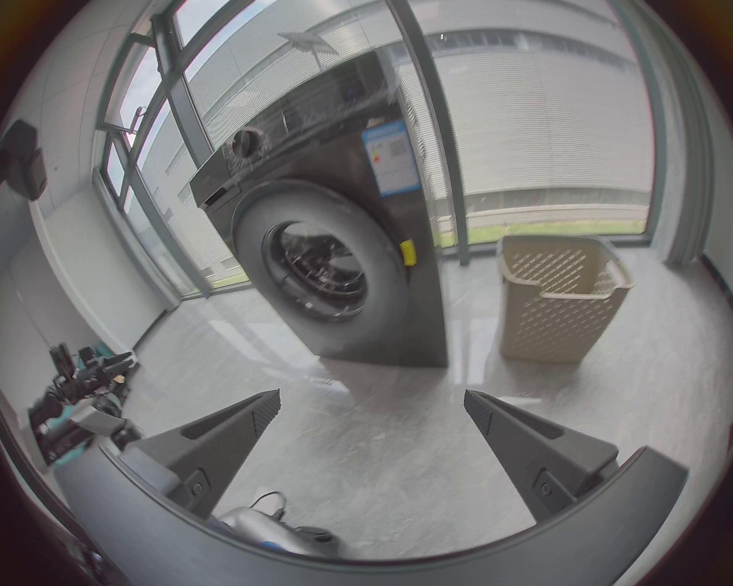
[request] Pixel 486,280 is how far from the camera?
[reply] 89cm
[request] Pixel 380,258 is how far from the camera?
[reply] 41cm
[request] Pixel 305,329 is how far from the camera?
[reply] 72cm
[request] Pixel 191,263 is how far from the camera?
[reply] 194cm
